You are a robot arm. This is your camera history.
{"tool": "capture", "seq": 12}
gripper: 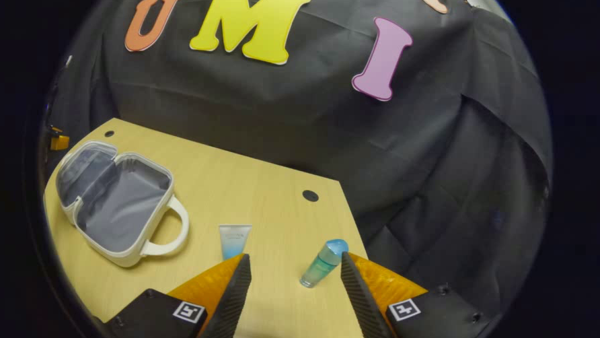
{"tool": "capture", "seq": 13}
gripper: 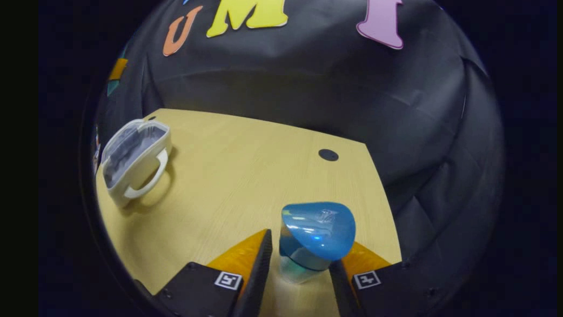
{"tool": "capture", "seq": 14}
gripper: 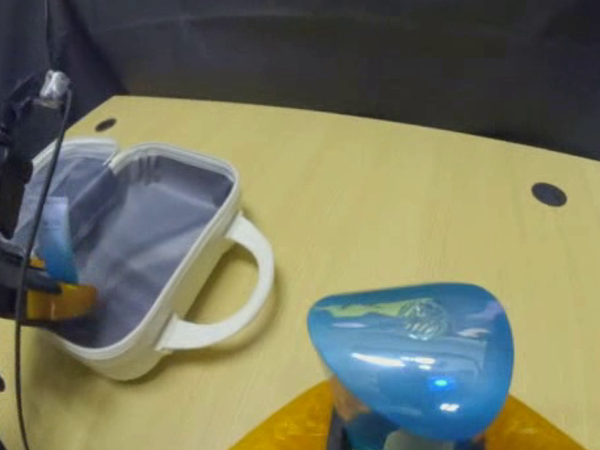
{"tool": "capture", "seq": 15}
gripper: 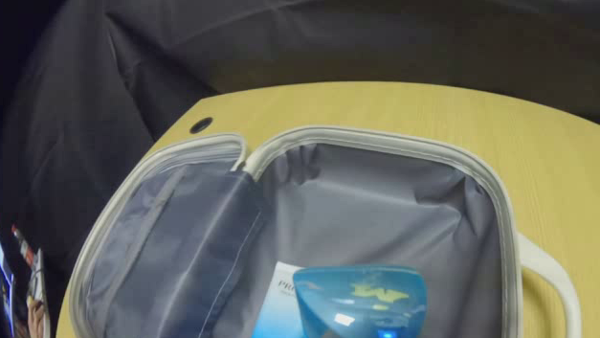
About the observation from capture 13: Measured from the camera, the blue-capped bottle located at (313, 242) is 80 millimetres away.
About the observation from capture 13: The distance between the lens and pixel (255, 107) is 665 millimetres.
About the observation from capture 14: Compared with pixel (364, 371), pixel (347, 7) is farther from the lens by 536 millimetres.
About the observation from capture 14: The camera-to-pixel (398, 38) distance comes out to 628 millimetres.
